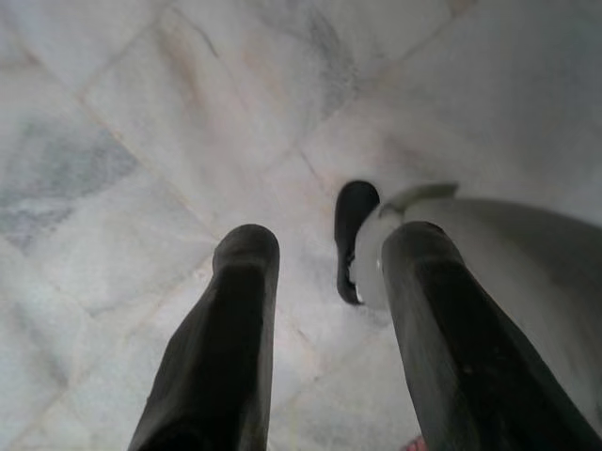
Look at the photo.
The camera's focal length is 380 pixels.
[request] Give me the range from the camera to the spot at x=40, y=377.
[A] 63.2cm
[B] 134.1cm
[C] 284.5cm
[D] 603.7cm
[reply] A
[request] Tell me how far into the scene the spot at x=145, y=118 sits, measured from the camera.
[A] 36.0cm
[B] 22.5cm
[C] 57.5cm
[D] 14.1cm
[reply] C
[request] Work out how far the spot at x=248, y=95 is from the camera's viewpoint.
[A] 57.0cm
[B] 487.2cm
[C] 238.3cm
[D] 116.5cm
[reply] A
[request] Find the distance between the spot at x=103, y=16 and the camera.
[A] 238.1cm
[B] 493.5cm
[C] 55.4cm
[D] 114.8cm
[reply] C
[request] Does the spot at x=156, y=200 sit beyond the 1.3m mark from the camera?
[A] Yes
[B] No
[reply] B
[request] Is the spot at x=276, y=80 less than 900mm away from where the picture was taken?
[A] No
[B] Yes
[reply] B
